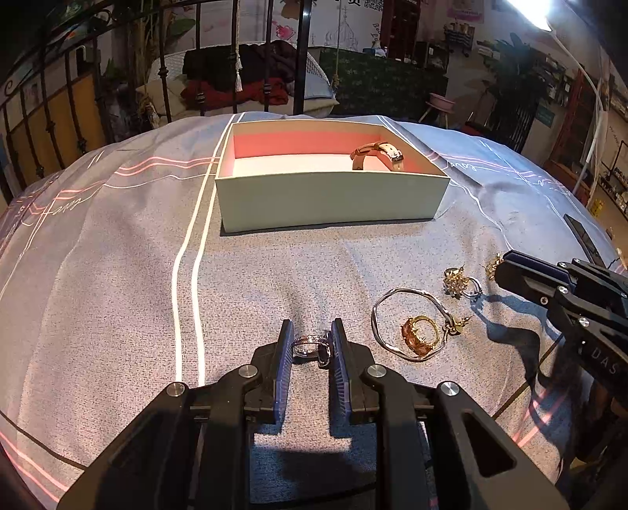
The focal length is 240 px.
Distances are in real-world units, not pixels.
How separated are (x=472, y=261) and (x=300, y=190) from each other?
0.503 ft

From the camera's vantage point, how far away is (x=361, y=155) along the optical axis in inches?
8.87

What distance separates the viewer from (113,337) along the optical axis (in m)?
0.104

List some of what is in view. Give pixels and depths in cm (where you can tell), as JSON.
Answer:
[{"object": "bangle", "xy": [408, 326]}, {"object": "silver ring", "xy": [310, 345]}, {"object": "box", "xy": [330, 204], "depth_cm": 18.2}, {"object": "watch", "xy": [379, 155]}]

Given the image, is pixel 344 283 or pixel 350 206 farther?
pixel 350 206

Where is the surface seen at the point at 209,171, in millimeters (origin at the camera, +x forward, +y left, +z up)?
(246, 120, 108)

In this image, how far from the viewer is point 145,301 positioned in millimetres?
125

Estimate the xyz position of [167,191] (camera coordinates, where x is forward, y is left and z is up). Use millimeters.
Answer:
(209, 152, 76)

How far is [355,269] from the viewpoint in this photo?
16.0 cm

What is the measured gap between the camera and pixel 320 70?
1.272 meters

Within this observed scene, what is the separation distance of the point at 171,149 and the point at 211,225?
186 millimetres

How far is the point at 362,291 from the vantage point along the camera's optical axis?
0.147 m

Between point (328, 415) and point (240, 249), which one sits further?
point (240, 249)

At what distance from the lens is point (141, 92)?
0.748 m

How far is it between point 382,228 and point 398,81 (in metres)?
2.845

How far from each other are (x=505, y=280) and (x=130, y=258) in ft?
0.852

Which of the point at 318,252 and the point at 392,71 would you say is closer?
the point at 318,252

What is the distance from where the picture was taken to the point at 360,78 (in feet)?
6.139
